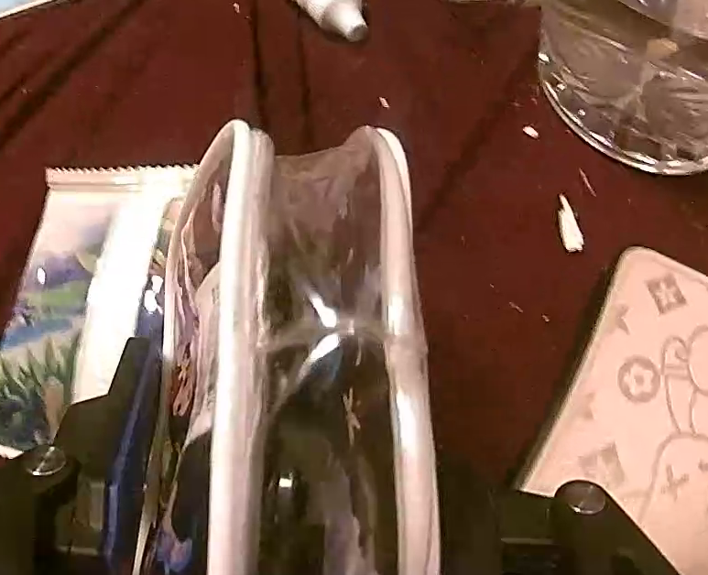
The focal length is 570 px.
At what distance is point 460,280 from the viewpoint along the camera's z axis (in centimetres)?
13.6

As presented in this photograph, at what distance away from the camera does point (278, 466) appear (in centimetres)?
7.8

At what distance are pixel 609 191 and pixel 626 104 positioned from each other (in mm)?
24

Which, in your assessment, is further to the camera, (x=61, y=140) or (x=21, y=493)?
(x=61, y=140)

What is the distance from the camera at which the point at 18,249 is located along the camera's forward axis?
0.146m

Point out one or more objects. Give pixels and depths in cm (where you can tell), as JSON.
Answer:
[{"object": "clear zip pouch", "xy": [291, 413]}, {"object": "patterned coaster", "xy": [695, 431], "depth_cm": 9.5}, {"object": "packet", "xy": [64, 311], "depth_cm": 13.6}]

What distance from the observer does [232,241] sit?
0.085 m

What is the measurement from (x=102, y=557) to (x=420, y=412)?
49 millimetres

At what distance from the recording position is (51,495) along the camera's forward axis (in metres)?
0.071

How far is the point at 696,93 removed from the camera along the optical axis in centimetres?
12.3

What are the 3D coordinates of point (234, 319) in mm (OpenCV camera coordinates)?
(-17, 5, 79)

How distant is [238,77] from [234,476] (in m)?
0.138

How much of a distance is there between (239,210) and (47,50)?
168 mm

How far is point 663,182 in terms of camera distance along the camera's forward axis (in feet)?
0.472

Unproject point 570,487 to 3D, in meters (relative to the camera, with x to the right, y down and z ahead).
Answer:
(0.037, 0.033, 0.085)

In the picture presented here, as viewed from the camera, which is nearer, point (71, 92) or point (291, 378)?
point (291, 378)

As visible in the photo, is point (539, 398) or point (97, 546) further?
point (539, 398)

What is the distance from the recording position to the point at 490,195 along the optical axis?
14.6 centimetres
